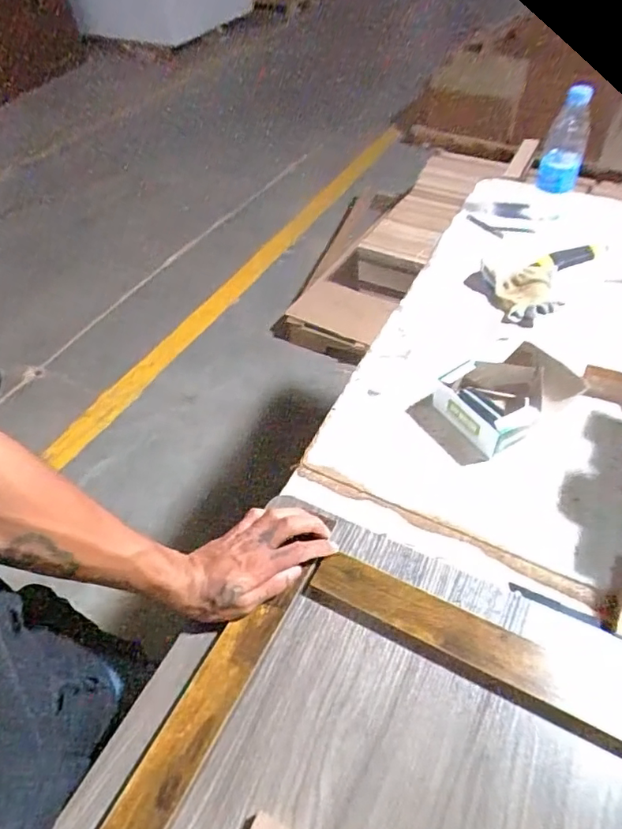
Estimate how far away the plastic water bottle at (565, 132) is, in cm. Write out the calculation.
Endpoints: (581, 83), (553, 193)
True size ≈ 18.8 cm
Apparent size = sqrt((581 - 553)^2 + (193 - 83)^2) = 114 px
Focal length ≈ 530 px
Depth = focal length * true size / apparent size = 530 * 18.8 / 114 = 87.4 cm
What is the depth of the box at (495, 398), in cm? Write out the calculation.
Endpoints: (443, 449), (551, 357)
True size ≈ 17.8 cm
Apparent size = sqrt((551 - 443)^2 + (449 - 357)^2) = 142 px
Depth = focal length * true size / apparent size = 530 * 17.8 / 142 = 66.4 cm
